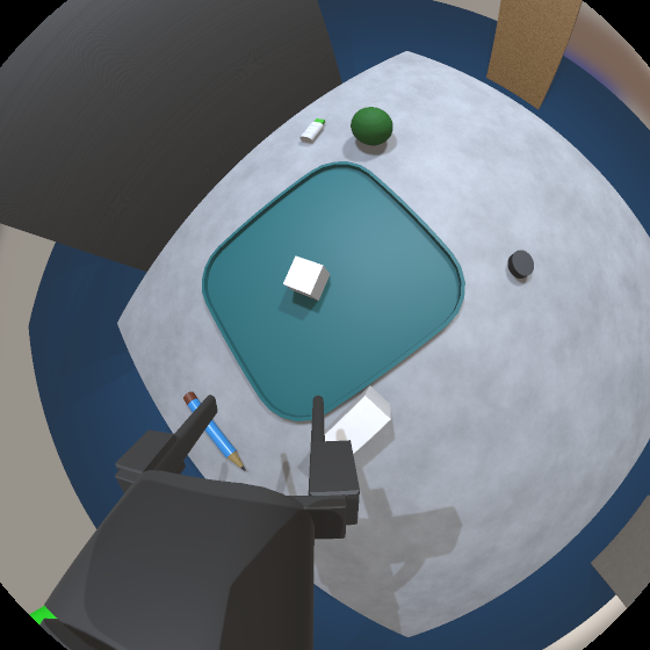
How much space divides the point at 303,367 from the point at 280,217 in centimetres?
19.2

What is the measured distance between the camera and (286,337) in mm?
295

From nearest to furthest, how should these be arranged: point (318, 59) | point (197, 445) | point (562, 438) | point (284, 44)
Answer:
point (562, 438) → point (197, 445) → point (284, 44) → point (318, 59)

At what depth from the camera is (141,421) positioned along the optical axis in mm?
1508

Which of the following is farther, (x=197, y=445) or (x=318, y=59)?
(x=318, y=59)

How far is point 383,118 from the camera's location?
9.58 inches

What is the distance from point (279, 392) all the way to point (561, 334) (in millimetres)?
352

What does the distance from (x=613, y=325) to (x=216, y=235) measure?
0.588m

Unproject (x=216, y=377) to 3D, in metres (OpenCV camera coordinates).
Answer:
(-0.144, 0.070, 0.316)

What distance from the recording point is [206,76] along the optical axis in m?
0.323

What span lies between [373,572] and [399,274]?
1.331 ft

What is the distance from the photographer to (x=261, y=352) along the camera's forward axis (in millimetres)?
300

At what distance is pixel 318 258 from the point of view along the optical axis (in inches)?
11.58

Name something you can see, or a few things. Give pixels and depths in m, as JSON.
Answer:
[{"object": "box", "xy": [360, 419], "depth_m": 0.206}, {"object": "plug", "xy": [312, 130], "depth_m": 0.305}, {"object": "tray", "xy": [358, 303], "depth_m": 0.279}, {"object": "ball", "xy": [372, 125], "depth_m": 0.248}, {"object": "cap", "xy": [520, 264], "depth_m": 0.227}, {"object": "marker", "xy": [215, 433], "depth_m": 0.293}]

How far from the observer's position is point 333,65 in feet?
1.558

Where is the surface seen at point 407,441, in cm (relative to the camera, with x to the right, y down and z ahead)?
(9.1, 12.8, 25.4)

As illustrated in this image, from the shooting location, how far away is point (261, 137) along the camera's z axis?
1.884 feet

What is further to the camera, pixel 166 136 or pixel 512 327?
pixel 166 136
